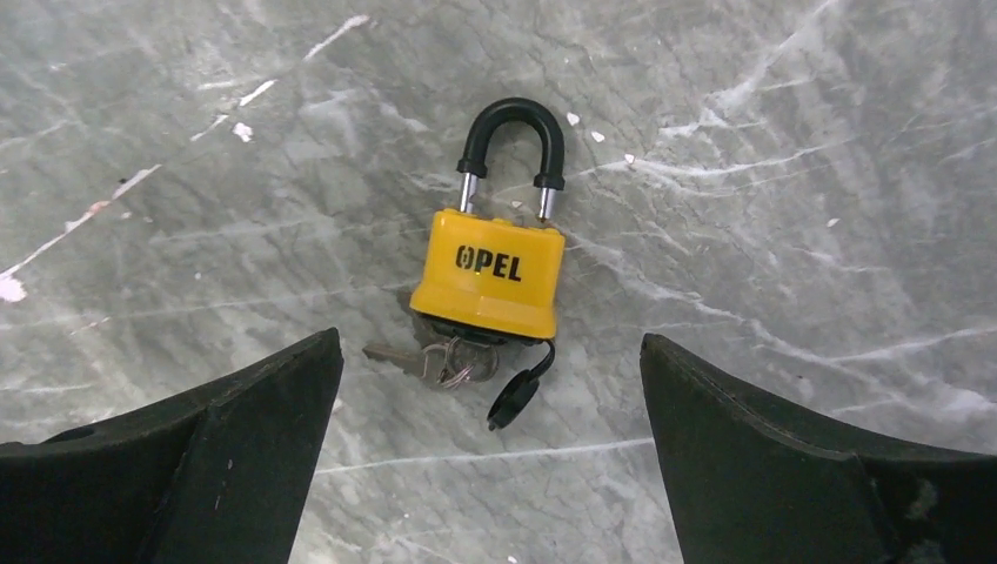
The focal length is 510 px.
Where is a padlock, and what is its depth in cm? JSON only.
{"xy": [482, 296], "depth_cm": 16.5}
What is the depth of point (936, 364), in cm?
18.4
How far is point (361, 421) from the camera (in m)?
0.209
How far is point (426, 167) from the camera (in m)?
0.186
